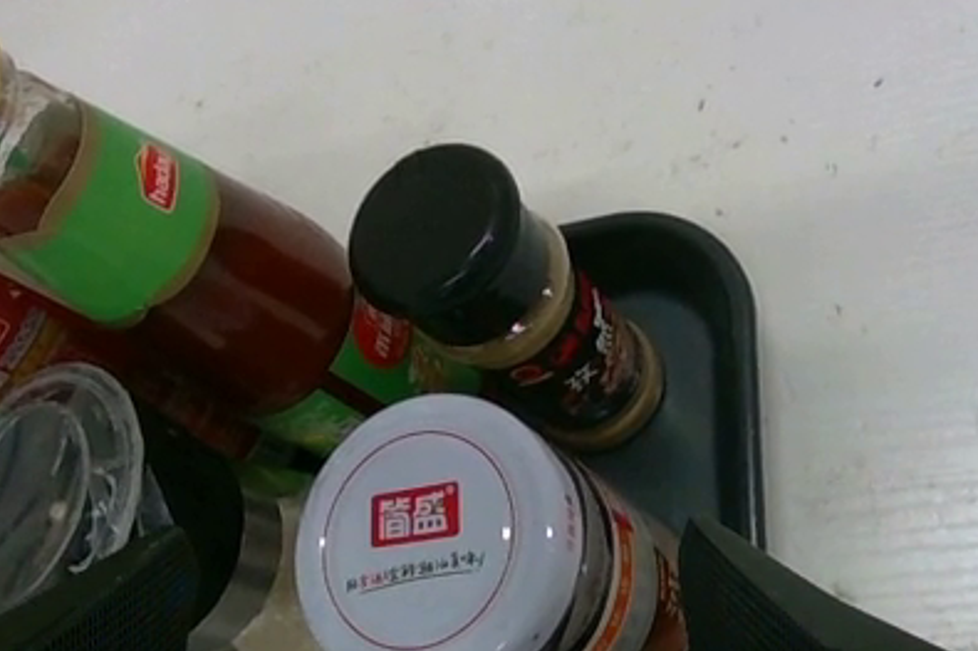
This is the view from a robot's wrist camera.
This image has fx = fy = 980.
### What's the remaining forward stroke to the small black-capped bottle at pixel 449,253, in inches?
2.9 inches.

### lateral offset of the white-lidded jar at pixel 476,570 from the gripper fingers, in inches?
Right 0.3 inches.

### How much reach is still needed along the approach axis to get level with the white-lidded jar at pixel 476,570, in inches?
0.6 inches.

